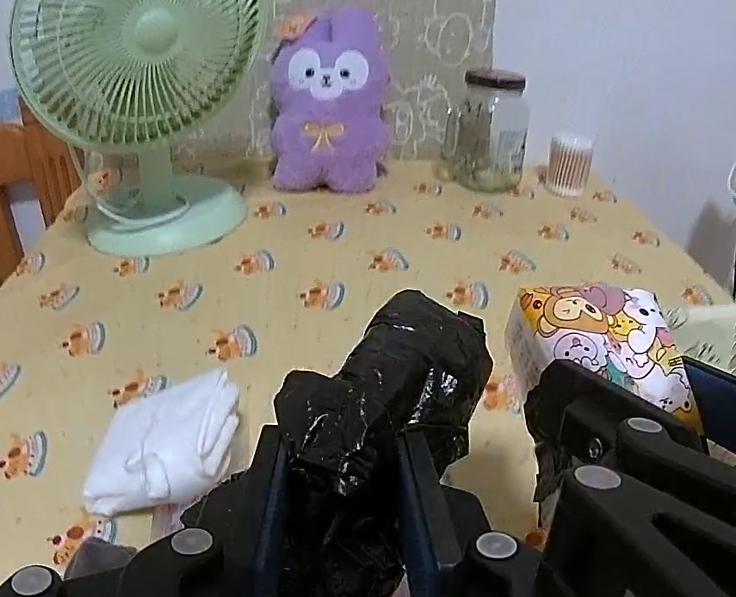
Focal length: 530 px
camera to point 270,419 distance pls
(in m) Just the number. 0.301
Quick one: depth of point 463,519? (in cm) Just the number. 8.3
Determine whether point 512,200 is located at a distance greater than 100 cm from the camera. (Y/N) N
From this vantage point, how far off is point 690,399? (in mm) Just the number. 127
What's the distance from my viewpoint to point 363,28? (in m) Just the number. 0.566
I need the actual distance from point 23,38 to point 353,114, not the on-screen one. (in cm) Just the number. 35.5
